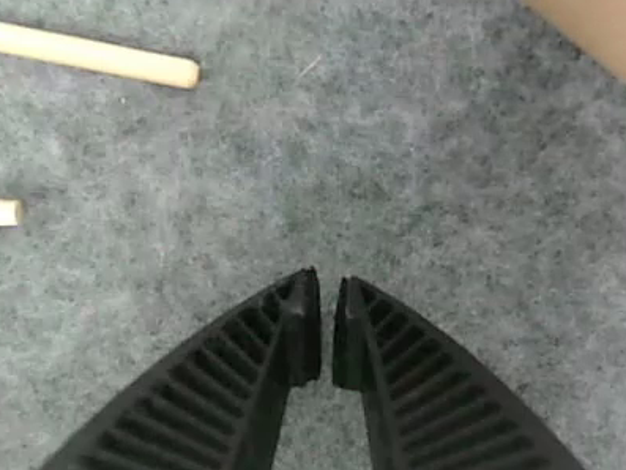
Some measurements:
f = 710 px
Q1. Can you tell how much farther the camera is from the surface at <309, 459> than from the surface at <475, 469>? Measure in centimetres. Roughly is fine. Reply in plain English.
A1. The surface at <309, 459> is more remote from the camera than the surface at <475, 469> by 5 cm.

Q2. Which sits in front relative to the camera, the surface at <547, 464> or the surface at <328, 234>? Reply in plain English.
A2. For the surface at <547, 464> versus the surface at <328, 234>, closer to the camera is the surface at <547, 464>.

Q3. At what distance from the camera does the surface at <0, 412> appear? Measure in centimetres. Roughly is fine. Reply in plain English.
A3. The surface at <0, 412> appears at a camera distance of 14 cm.

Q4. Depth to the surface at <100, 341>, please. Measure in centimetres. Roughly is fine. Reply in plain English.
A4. Along the camera's viewing axis, the surface at <100, 341> is 14 cm out.

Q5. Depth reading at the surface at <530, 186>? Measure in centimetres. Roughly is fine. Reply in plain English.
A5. The surface at <530, 186> appears at a camera distance of 14 cm.

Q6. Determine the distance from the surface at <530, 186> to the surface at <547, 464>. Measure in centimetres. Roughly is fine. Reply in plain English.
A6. Between the surface at <530, 186> and the surface at <547, 464>, the distance is 6 cm.

